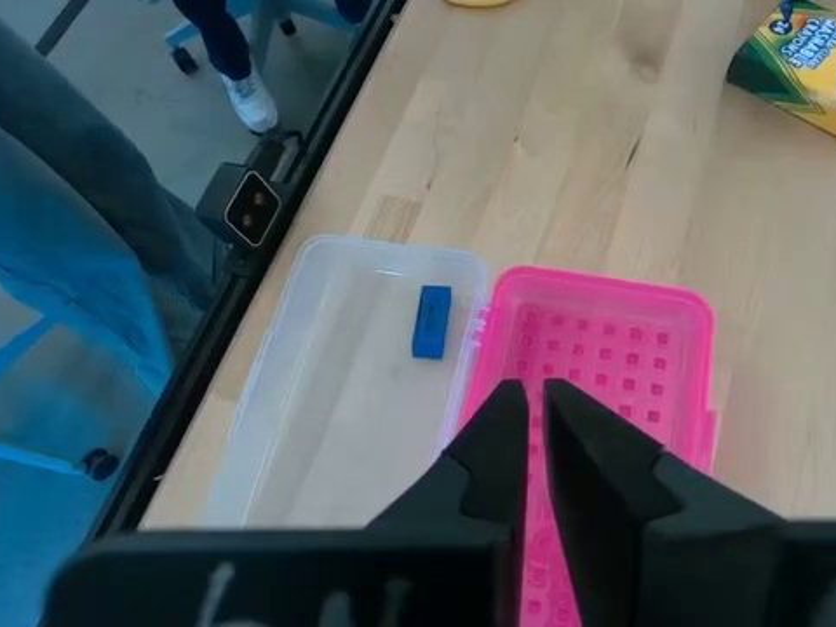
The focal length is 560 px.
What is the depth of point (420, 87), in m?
0.463
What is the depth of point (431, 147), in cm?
44.0
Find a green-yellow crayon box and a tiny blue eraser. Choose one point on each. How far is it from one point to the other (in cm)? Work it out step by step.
Green-yellow crayon box: pixel (817, 61), depth ≈ 38.9 cm
Tiny blue eraser: pixel (429, 333), depth ≈ 37.3 cm
Difference in the image plane ≈ 32.9 cm
Depth difference = 38.9 - 37.3 = 1.6 cm
Straight-line distance = sqrt(difference in the image plane^2 + depth difference^2) = sqrt(32.9^2 + 1.6^2) = 32.9 cm
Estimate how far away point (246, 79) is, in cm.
132.3
